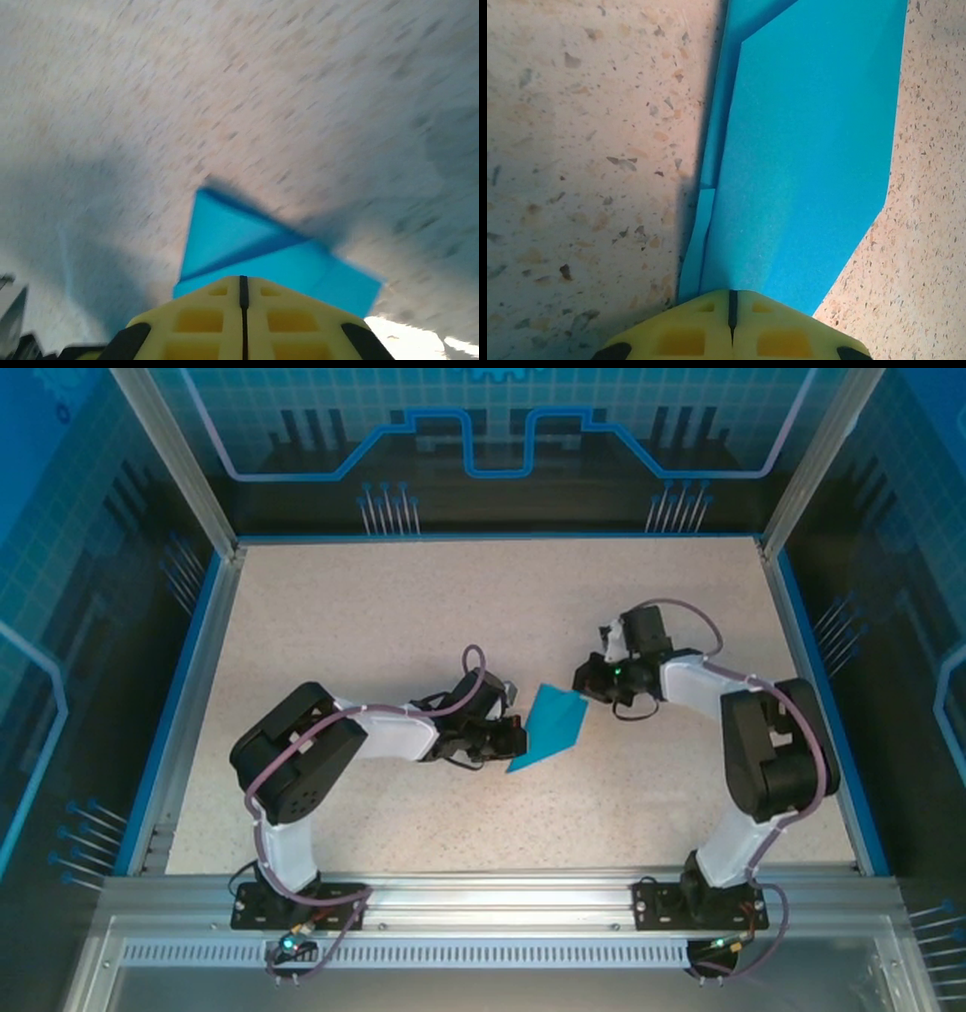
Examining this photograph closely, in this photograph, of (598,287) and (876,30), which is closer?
(598,287)

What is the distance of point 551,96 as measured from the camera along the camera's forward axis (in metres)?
0.06

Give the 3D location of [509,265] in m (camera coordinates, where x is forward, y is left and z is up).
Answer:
(0.062, 0.041, -0.016)

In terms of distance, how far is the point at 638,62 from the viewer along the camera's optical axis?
73 millimetres

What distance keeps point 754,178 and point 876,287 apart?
0.10 m

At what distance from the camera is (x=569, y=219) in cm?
6.8

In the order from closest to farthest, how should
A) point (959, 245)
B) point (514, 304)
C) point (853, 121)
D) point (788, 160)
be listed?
1. point (514, 304)
2. point (788, 160)
3. point (853, 121)
4. point (959, 245)

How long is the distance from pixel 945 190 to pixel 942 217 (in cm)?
1.6

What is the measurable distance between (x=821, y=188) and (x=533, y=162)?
8.6cm

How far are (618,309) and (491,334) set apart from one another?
24 millimetres

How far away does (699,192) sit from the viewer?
8.5cm

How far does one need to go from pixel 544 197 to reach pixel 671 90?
0.120 ft

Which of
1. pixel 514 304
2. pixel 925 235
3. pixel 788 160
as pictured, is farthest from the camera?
pixel 925 235

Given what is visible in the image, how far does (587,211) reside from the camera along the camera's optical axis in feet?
0.23

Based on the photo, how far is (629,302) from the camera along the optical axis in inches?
3.03

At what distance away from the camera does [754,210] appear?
9.4 cm

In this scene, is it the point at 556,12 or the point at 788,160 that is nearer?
the point at 556,12

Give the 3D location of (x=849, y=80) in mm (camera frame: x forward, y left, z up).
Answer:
(117, -44, 36)

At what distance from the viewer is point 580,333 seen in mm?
71

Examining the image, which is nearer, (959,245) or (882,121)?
(882,121)

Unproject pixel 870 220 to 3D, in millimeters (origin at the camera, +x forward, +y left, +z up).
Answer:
(137, -61, -17)

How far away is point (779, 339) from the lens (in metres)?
0.07

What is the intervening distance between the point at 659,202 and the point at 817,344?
4.6 centimetres
